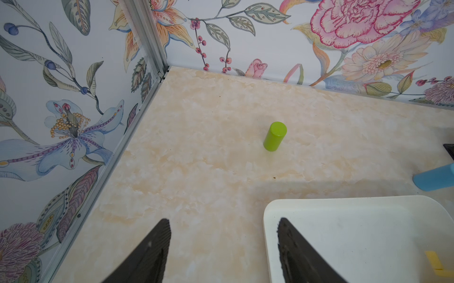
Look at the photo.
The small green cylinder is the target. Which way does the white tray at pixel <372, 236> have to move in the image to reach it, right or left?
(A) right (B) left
B
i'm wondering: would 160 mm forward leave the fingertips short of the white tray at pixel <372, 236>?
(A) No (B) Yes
A
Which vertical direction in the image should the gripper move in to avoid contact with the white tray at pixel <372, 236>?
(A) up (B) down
A
